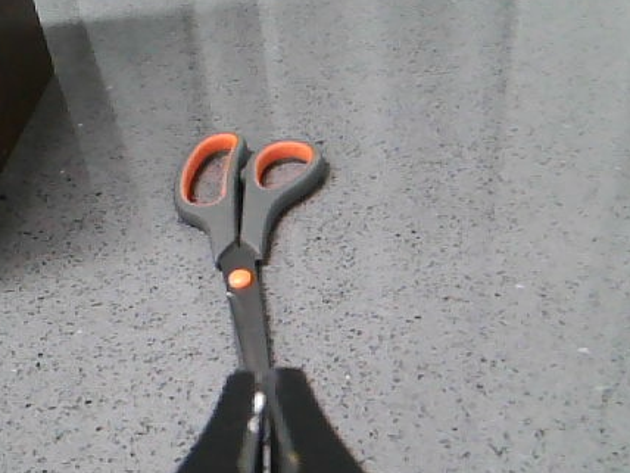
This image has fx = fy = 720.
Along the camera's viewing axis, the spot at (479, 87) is 44.6 cm out.
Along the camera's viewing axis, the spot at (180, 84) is 48.4 cm out.
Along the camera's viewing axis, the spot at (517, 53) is 47.6 cm out.
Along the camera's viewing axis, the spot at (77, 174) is 40.1 cm out.
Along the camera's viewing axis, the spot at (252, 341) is 28.7 cm out.
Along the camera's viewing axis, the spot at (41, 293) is 32.4 cm out.
